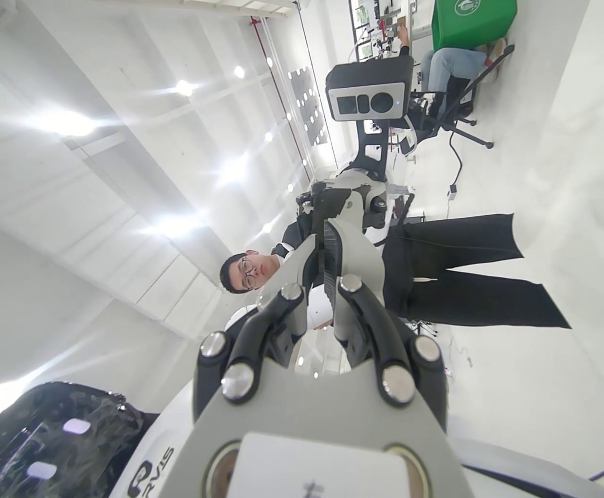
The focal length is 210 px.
Which has the lower depth value, the spot at (461, 291) or the spot at (128, 310)? Answer in a sentence.

The nearer one is the spot at (461, 291).

What is the depth value of the spot at (191, 74)? Give it in metres. Answer in a sentence.

Its depth is about 3.7 metres.

From where the camera stands, is the spot at (122, 148) or the spot at (461, 112) closer? Answer in a sentence.

It looks like the spot at (461, 112) is nearer.

Camera distance of the spot at (442, 145)? Give it in metres. Tell me briefly.

Around 3.1 metres.

So how far away from us is the spot at (423, 209) in this picture? Give it in metres. Answer in a sentence.

It's about 4.2 metres away.

Not the pixel distance, the real one: how far is the spot at (128, 310) from the spot at (461, 112)? Give it in metres. Tell me briefly.

Close to 4.7 metres.

